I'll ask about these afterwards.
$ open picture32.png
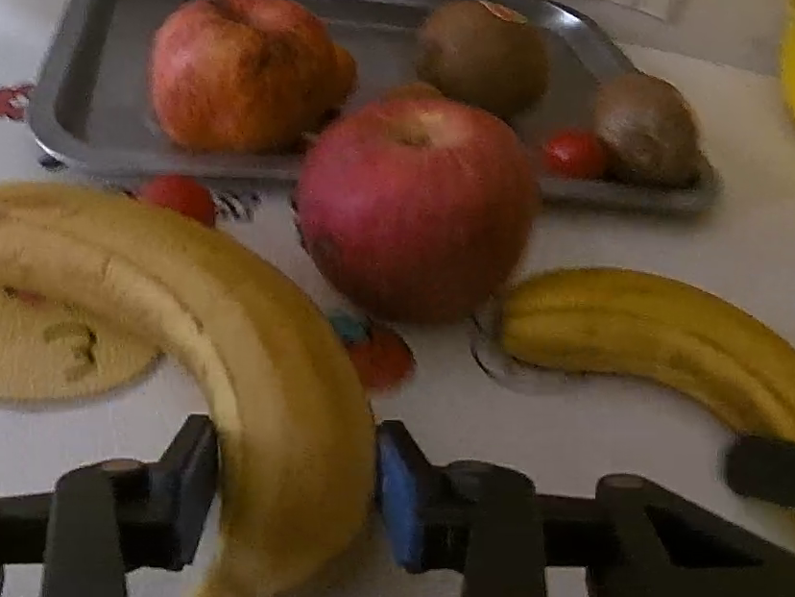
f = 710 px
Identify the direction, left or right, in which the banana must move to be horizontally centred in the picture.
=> right
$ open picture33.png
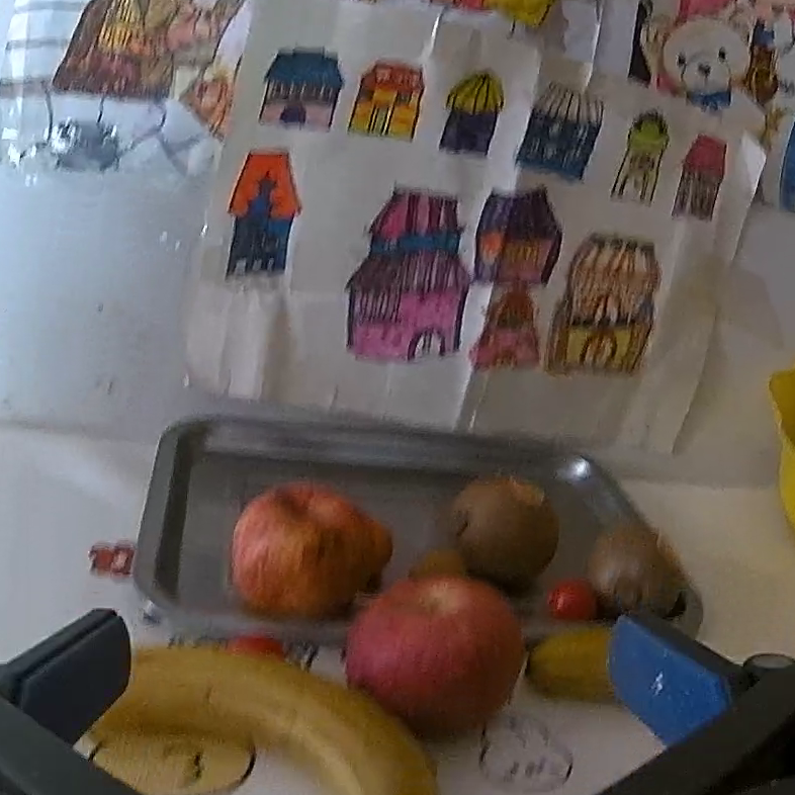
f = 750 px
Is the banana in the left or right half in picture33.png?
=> right
